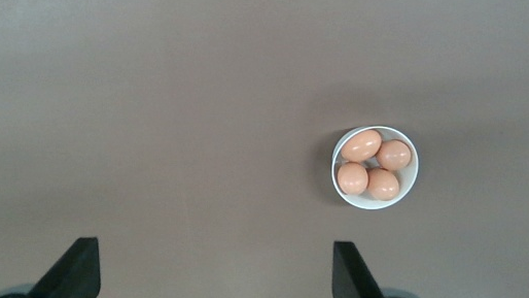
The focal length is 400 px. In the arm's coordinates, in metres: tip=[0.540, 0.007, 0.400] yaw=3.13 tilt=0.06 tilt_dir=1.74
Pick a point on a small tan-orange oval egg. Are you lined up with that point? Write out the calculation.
Small tan-orange oval egg: pixel (362, 145)
Where the gripper would land: (231, 96)
Error right in the image ≈ 0.177 m
Error up in the image ≈ -0.064 m
Image right, in the arm's axes = (cos(yaw), sin(yaw)) = (cos(3.13), sin(3.13)) = (-1.000, 0.012)
Image up, in the arm's axes = (-sin(yaw), cos(yaw)) = (-0.012, -1.000)
Move = error right × image right + error up × image up = 0.177 × (-1.000, 0.012) + (-0.064) × (-0.012, -1.000) = (-0.176, 0.066) m
New position = tip + move = (0.540, 0.007) + (-0.176, 0.066) = (0.364, 0.073) m
Distance to move = √((-0.176)² + 0.066²) = 0.188 m
Lined up (within 0.02 m)? 0.188 ≥ 0.02, so no
